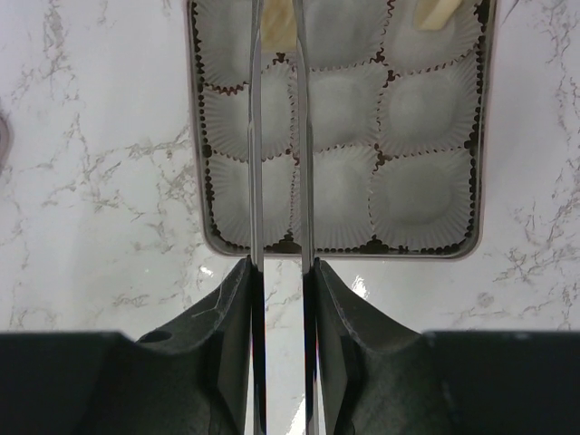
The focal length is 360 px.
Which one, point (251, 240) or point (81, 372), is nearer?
point (81, 372)

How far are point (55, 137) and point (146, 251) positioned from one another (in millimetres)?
125

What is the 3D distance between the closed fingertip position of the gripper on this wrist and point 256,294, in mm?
21

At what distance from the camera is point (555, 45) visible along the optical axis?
0.237m

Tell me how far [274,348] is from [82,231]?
0.204 metres

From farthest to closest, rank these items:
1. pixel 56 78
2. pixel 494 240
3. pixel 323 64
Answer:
pixel 56 78 → pixel 494 240 → pixel 323 64

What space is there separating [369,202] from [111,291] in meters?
0.248

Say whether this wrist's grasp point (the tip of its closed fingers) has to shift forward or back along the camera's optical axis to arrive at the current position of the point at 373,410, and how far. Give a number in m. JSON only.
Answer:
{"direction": "back", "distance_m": 0.093}

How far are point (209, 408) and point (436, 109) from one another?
0.233 metres

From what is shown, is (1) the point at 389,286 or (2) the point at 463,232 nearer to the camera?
(2) the point at 463,232

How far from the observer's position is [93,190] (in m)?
0.309

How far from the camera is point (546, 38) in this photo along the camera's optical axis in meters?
0.237

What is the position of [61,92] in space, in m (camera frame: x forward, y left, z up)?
(0.294, 0.191, 0.105)

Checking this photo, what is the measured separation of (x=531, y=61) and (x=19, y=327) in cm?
50.3

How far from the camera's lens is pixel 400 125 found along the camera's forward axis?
23.9cm

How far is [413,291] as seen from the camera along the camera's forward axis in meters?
0.288

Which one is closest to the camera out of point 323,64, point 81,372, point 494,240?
point 81,372

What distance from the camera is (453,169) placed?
240 millimetres

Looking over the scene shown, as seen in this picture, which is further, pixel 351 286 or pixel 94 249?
pixel 94 249

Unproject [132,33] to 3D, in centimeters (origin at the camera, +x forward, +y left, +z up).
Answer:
(27.5, 12.2, 14.5)

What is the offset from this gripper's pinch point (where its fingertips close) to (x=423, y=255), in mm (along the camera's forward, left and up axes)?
(81, -90, -3)

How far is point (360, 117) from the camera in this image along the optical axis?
252mm

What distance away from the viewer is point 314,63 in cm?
24.3

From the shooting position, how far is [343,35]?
233 mm

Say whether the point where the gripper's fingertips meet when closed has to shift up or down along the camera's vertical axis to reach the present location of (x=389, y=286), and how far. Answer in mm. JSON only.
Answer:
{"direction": "down", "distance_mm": 35}

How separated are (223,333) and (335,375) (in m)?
0.026

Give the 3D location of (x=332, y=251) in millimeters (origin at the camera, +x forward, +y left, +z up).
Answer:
(248, -31, -23)
